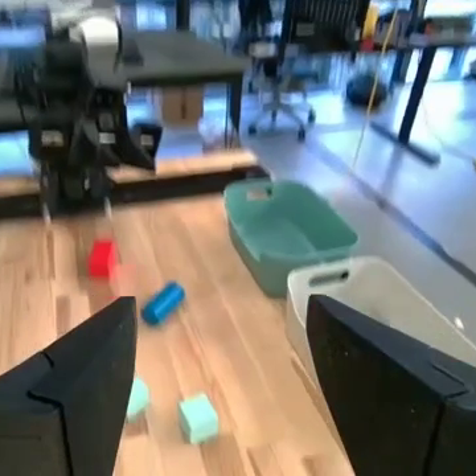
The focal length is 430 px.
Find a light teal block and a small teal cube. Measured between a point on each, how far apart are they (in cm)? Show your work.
Light teal block: at (142, 394), depth ~ 44.2 cm
Small teal cube: at (197, 414), depth ~ 41.8 cm
Difference across the image ~ 5.8 cm
Depth difference = 44.2 - 41.8 = 2.4 cm
Total distance = sqrt(difference across the image**2 + depth difference**2) = sqrt(5.8**2 + 2.4**2) = 6.3 cm
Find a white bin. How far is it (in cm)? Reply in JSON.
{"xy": [361, 282], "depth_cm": 55.1}
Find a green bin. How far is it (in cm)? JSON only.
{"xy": [291, 233], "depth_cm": 72.0}
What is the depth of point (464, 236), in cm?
226.6
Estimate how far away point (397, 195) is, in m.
2.640
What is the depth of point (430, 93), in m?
4.328
